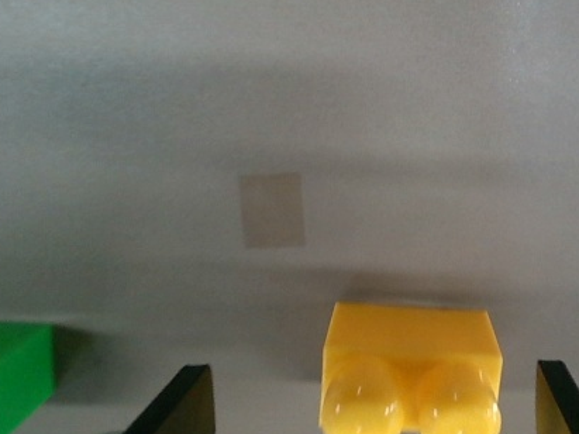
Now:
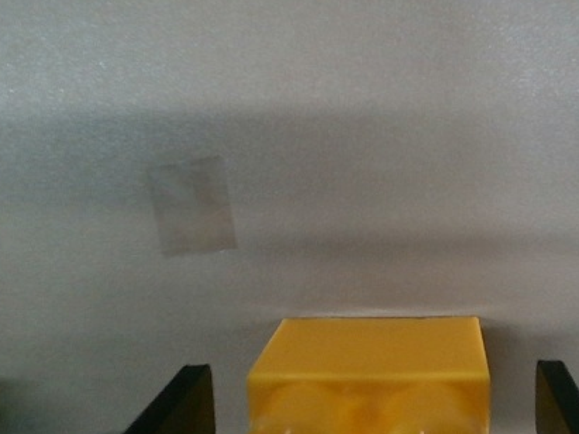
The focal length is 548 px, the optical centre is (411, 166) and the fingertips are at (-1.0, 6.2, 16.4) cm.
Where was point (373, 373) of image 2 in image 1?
[414, 350]
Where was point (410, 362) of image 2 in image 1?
[441, 344]
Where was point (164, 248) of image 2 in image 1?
[246, 241]
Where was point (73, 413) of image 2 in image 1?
[159, 363]
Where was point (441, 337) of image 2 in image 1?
[463, 325]
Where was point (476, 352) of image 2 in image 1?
[490, 339]
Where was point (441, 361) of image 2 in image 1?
[464, 344]
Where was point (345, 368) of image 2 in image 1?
[394, 346]
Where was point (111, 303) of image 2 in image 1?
[198, 280]
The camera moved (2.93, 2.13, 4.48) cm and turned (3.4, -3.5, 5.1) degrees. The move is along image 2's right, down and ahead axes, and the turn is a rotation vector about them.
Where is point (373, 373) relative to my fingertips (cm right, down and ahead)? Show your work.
Match in image 1: (414, 350)
Lens distortion: small
Without the rotation = (414, 350) rotated by (-3.4, 3.5, -5.1) degrees = (466, 385)
Shift in x = 466 − 373 = 93 px
Pixels from centre = 466 − 411 = 55 px
Depth = (focal length × move right − pixels from centre × move ahead) / shift = (548 × 2.93 − 55 × 4.48) / 93 = (1605.64 − 246.4) / 93 = 1359.24 / 93 = 14.6 cm
Right of the camera = (x − centre x) × depth / focal length = (373 − 411) × 14.6 / 548 = -1.0 cm
Down from the camera = (y − centre y) × depth / focal length = (373 − 166) × 14.6 / 548 = 5.5 cm
Offset = (right, down, depth) − fingertips = (-1.0, 5.5, 14.6) − (-1.0, 6.2, 16.4) = (0.0, -0.7, -1.8) cm
Between the fingers? yes
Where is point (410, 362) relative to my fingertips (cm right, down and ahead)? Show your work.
Match in image 1: (441, 344)
Lens distortion: small
Without the rotation = (441, 344) rotated by (-3.4, 3.5, -5.1) degrees = (493, 377)
Shift in x = 493 − 410 = 83 px
Pixels from centre = 493 − 411 = 82 px
Depth = (focal length × move right − pixels from centre × move ahead) / shift = (548 × 2.93 − 82 × 4.48) / 83 = (1605.64 − 367.36) / 83 = 1238.28 / 83 = 14.9 cm
Right of the camera = (x − centre x) × depth / focal length = (410 − 411) × 14.9 / 548 = 0.0 cm
Down from the camera = (y − centre y) × depth / focal length = (362 − 166) × 14.9 / 548 = 5.3 cm
Offset = (right, down, depth) − fingertips = (0.0, 5.3, 14.9) − (-1.0, 6.2, 16.4) = (1.0, -0.9, -1.5) cm
Between the fingers? yes
